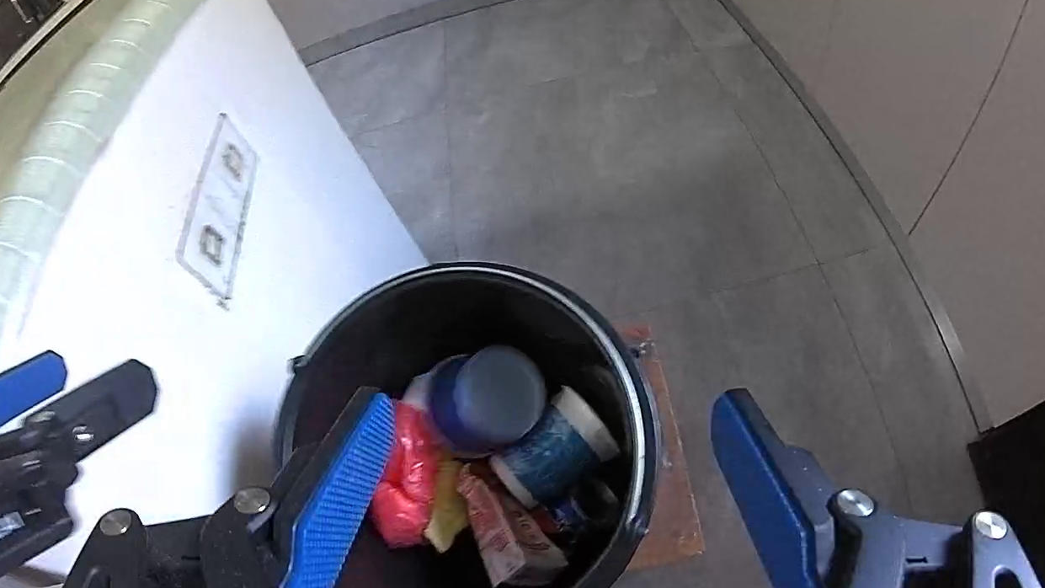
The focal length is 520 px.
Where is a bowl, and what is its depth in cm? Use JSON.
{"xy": [499, 399], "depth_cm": 36.8}
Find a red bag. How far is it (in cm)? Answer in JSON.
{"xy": [407, 479], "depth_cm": 34.4}
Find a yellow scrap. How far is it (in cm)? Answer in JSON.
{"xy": [446, 509], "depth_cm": 36.7}
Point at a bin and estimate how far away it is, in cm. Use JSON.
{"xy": [634, 395], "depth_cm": 27.7}
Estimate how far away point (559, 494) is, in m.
0.371
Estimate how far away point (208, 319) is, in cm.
38.5
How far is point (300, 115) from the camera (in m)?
0.658
